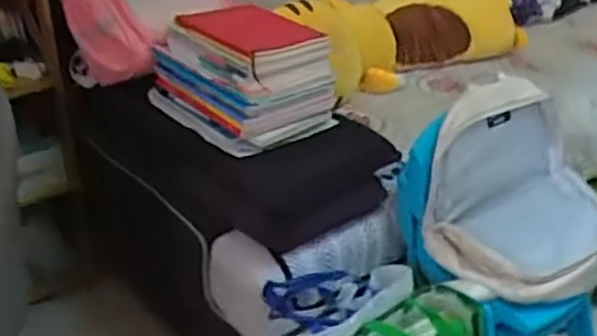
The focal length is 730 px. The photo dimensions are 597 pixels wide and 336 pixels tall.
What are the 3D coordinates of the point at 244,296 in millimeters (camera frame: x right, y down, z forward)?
(-98, 232, 1312)

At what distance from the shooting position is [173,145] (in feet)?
4.60

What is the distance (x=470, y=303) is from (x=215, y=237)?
470 millimetres

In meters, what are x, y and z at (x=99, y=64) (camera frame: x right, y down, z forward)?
(-0.405, -0.210, 1.480)

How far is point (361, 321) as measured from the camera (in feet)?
3.96

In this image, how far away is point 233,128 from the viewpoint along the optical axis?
1248 millimetres

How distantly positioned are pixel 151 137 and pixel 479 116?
63.2 cm

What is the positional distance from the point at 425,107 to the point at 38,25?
2.932 feet

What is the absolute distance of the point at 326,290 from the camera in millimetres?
1282

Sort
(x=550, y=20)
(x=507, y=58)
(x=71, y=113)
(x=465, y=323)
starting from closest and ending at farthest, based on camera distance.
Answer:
(x=465, y=323), (x=71, y=113), (x=507, y=58), (x=550, y=20)

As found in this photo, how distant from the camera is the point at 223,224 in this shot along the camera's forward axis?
51.86 inches

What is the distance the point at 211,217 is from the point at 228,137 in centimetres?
16.6

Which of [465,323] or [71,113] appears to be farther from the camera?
[71,113]

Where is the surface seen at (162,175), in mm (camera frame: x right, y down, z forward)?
(-268, 14, 1437)

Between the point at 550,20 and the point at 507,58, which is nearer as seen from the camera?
the point at 507,58

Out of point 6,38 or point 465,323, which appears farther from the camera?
point 6,38

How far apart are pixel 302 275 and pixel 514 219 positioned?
1.407 ft

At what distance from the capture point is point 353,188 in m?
1.35

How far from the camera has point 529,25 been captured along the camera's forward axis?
208.5cm

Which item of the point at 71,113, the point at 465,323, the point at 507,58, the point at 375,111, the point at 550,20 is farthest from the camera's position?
the point at 550,20

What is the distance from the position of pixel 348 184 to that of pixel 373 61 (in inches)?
23.09

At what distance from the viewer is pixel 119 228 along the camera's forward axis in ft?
5.06

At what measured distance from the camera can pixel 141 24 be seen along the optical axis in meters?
1.43
